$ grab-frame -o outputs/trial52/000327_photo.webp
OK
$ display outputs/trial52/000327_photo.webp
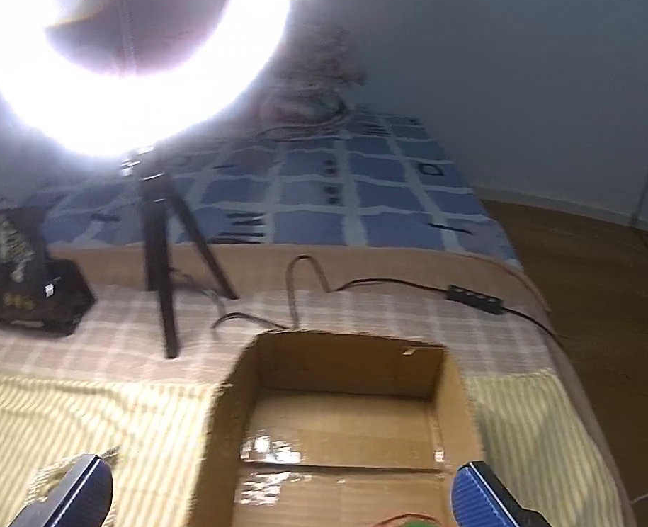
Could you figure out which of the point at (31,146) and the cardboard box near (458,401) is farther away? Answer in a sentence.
I think the point at (31,146).

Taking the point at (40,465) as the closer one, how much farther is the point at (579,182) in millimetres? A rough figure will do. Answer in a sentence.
It's 1386mm farther away.

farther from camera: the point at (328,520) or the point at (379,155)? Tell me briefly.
The point at (379,155), by depth.

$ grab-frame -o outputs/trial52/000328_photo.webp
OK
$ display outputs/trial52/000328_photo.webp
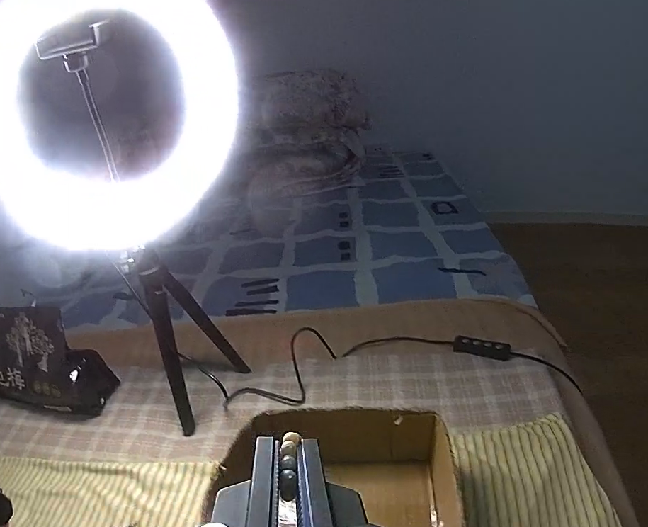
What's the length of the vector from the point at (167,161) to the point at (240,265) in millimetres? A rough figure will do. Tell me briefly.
Somewhere around 480mm.

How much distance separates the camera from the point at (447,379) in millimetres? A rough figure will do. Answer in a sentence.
That's 452mm.

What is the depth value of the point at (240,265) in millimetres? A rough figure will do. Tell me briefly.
Approximately 820mm.

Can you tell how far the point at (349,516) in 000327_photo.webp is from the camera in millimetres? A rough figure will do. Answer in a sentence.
It's roughly 265mm from the lens.

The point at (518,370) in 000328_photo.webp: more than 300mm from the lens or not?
Yes.

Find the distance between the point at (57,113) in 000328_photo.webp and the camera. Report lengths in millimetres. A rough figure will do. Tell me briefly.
335mm, roughly.

